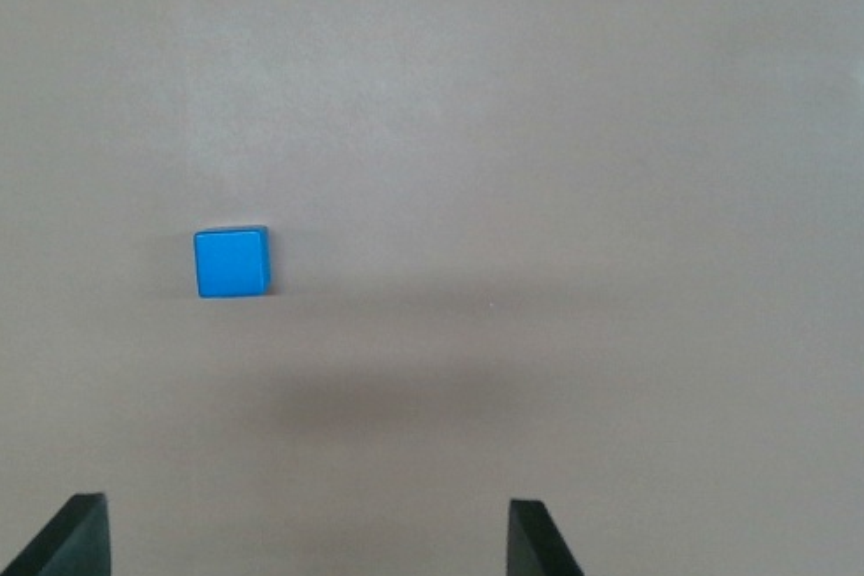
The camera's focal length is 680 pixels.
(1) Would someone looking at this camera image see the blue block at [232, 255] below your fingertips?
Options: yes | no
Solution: no
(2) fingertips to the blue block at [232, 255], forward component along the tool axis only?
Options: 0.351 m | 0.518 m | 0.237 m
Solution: 0.351 m
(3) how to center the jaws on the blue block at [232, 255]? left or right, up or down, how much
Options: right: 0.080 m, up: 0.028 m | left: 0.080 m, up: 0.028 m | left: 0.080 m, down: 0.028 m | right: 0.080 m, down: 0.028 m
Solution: left: 0.080 m, up: 0.028 m
